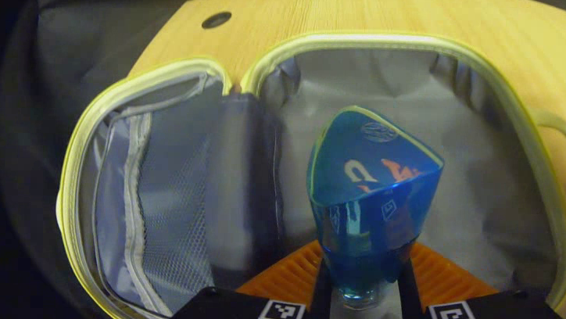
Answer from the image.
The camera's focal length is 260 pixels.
Q1. Distance from camera: which is greater, point column 307, row 292 or point column 510, row 267?
A1. point column 510, row 267

Q2. Distance from camera: which is greater, point column 217, row 29 or point column 252, row 86?
A2. point column 217, row 29

Q3. Distance from camera: which is greater, point column 331, row 54 or point column 244, row 59?
A3. point column 244, row 59

Q4. How far is point column 549, row 81 from me, looking through this camera?
A4. about 181 millimeters

Q5. How much distance lies between point column 307, row 292 and point column 244, row 59, point to point?
A5. about 293 millimeters

